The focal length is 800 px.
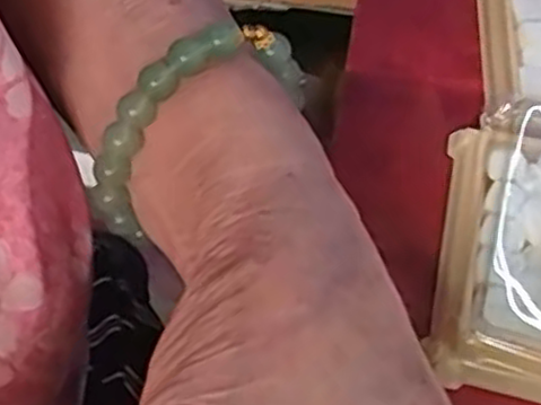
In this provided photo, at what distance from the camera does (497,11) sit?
0.903 ft

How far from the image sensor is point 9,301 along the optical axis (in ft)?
0.707

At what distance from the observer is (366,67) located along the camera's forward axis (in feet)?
0.883

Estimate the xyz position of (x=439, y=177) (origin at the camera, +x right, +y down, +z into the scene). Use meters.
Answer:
(0.052, -0.008, 0.246)

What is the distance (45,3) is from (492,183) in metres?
0.143

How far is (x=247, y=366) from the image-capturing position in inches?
5.46

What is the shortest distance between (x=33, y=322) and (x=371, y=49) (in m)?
0.140

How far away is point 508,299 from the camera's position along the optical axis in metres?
0.216

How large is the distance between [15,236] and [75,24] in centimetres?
6.3

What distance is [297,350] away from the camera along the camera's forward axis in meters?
0.141

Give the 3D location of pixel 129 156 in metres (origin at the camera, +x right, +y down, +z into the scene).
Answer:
(-0.037, -0.013, 0.212)

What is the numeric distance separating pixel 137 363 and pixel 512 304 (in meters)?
0.204

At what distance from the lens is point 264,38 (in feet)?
0.671

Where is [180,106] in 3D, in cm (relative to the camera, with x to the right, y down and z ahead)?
(-2.2, -2.4, 19.8)

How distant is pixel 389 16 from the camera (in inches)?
11.22

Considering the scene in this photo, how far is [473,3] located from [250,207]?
0.538ft

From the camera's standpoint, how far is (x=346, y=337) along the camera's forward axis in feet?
0.477
